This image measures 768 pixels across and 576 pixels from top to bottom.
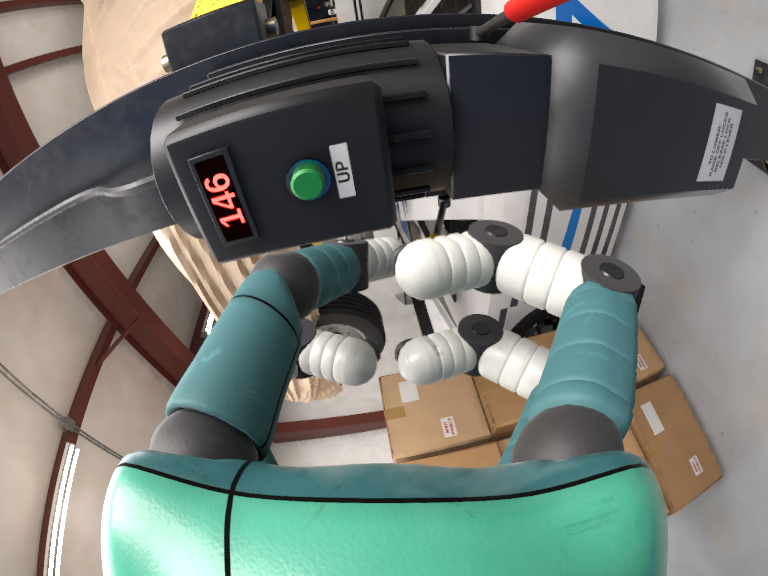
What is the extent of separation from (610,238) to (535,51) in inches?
71.96

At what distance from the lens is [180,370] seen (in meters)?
3.63

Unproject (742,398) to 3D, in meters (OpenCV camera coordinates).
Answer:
(1.650, 0.509, 0.882)

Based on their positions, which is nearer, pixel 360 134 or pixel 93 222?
pixel 360 134

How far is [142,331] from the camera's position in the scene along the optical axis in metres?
3.11

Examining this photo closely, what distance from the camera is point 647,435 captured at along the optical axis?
1217mm

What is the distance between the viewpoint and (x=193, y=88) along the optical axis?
0.832 ft

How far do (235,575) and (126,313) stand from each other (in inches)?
156.14

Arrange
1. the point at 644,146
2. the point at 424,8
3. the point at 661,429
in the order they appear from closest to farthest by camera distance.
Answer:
the point at 644,146 → the point at 424,8 → the point at 661,429

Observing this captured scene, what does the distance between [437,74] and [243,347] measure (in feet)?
0.88

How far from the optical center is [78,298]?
2.56 metres

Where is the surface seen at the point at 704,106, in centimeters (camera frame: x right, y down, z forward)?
(36.3, -20.6, 22.4)

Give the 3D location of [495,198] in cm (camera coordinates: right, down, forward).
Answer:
(51.4, -41.3, 148.2)

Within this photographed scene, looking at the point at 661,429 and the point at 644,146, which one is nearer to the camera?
the point at 644,146

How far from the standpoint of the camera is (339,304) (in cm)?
176.4

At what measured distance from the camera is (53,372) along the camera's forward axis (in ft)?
6.64

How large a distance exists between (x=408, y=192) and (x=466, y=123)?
83mm

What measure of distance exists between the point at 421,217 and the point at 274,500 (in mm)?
1780

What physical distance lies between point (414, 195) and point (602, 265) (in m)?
0.28

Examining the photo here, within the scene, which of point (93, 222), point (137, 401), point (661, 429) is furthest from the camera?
point (137, 401)

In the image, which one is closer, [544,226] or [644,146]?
[644,146]

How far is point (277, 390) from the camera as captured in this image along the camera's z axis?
0.06 meters

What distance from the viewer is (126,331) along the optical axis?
9.144 feet
